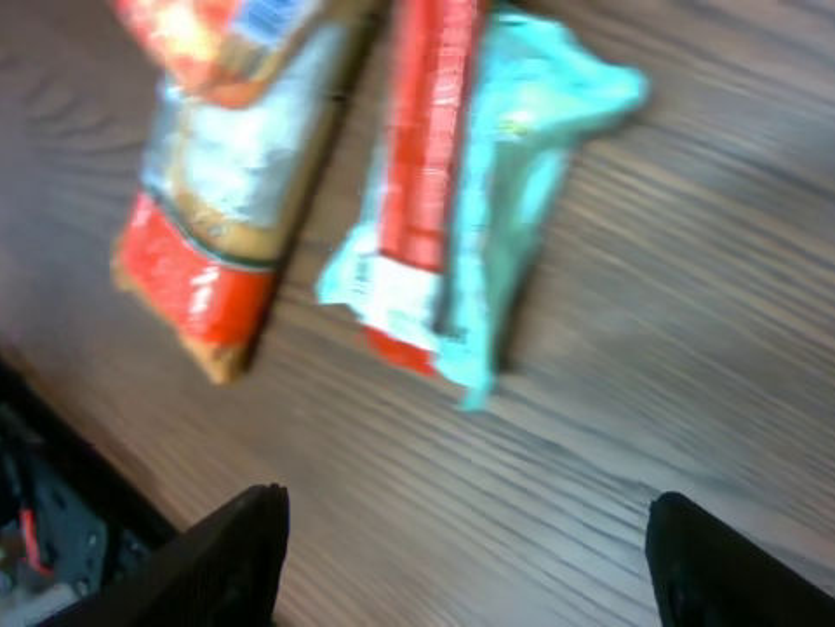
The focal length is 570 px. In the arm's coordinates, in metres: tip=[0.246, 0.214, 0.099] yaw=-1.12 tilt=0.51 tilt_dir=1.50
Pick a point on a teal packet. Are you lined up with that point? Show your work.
Teal packet: pixel (554, 96)
Spot straight below the gripper: (609, 363)
Gap right in the picture ≈ -0.011 m
Gap up in the picture ≈ 0.081 m
Picture right, in the arm's axes = (cos(yaw), sin(yaw)) = (cos(-1.12), sin(-1.12)) = (0.436, -0.900)
Picture up, in the arm's axes = (-sin(yaw), cos(yaw)) = (0.900, 0.436)
Move = gap right × picture right + gap up × picture up = -0.011 × (0.436, -0.900) + 0.081 × (0.900, 0.436) = (0.068, 0.045) m
New position = tip + move = (0.246, 0.214) + (0.068, 0.045) = (0.314, 0.259) m
Length of the move = √(0.068² + 0.045²) = 0.082 m
Lined up (within 0.02 m)? 0.082 ≥ 0.02, so no
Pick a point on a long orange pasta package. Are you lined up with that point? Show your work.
Long orange pasta package: pixel (233, 159)
Spot straight below the gripper: (609, 363)
Gap right in the picture ≈ -0.138 m
Gap up in the picture ≈ 0.069 m
Picture right, in the arm's axes = (cos(yaw), sin(yaw)) = (cos(-1.12), sin(-1.12)) = (0.436, -0.900)
Picture up, in the arm's axes = (-sin(yaw), cos(yaw)) = (0.900, 0.436)
Move = gap right × picture right + gap up × picture up = -0.138 × (0.436, -0.900) + 0.069 × (0.900, 0.436) = (0.002, 0.154) m
New position = tip + move = (0.246, 0.214) + (0.002, 0.154) = (0.248, 0.368) m
Length of the move = √(0.002² + 0.154²) = 0.154 m
Lined up (within 0.02 m)? 0.154 ≥ 0.02, so no
